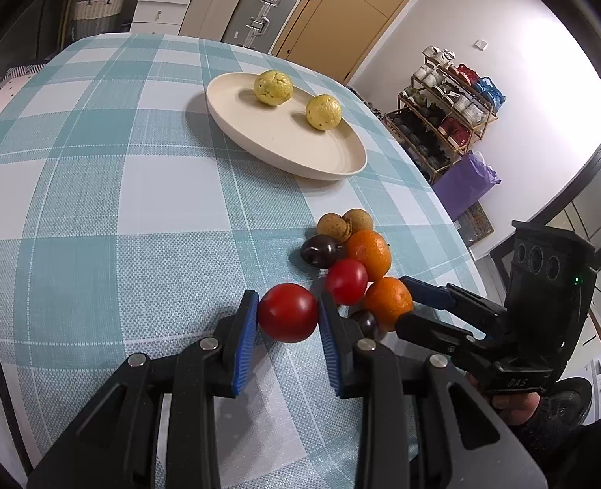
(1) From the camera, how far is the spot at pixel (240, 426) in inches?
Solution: 4.4
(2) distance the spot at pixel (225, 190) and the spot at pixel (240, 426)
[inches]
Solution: 7.2
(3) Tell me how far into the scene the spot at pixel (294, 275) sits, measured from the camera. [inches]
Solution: 7.5
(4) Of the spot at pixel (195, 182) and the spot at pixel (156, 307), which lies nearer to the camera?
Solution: spot at pixel (156, 307)
